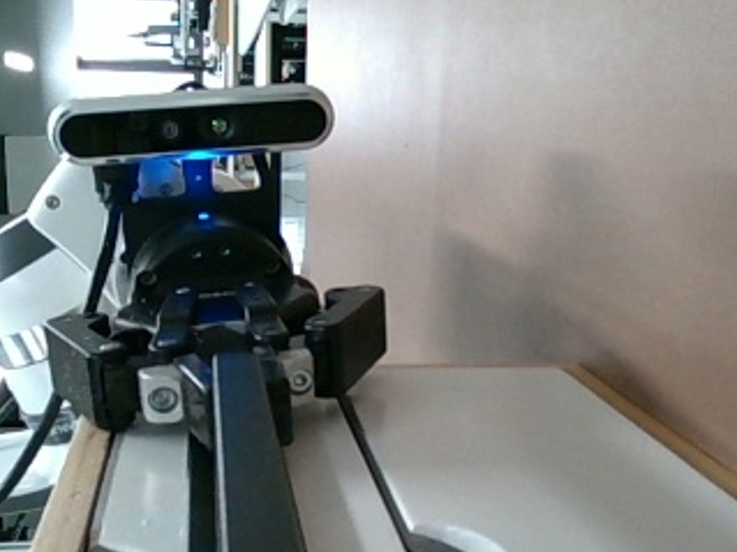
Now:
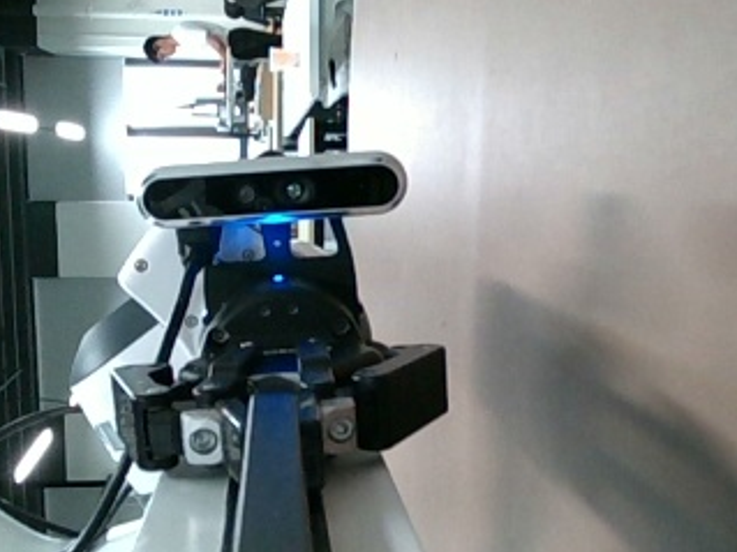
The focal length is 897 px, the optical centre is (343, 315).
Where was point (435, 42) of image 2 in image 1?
out of view
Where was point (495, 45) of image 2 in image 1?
out of view
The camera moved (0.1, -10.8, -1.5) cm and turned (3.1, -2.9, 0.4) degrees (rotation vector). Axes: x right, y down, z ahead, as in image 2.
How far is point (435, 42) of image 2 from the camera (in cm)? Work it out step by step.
In image 1: out of view, so can't triangulate
Depth by eye ≈ 76.7 cm
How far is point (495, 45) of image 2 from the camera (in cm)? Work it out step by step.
In image 1: out of view, so can't triangulate
Depth by eye ≈ 58.8 cm
